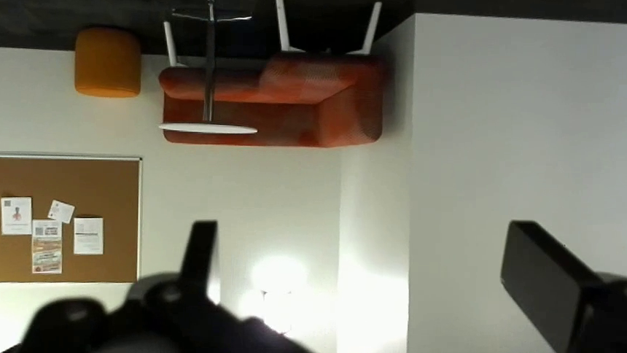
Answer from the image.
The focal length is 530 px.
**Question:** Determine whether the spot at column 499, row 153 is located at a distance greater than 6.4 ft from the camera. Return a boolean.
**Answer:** true

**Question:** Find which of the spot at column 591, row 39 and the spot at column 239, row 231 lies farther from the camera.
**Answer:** the spot at column 239, row 231

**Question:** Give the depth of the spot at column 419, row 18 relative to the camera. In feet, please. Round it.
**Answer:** about 12 ft

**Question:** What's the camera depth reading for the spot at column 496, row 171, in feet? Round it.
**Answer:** about 12 ft

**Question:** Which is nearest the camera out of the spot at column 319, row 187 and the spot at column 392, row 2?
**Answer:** the spot at column 392, row 2

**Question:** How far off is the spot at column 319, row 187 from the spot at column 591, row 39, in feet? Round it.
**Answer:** about 8 ft

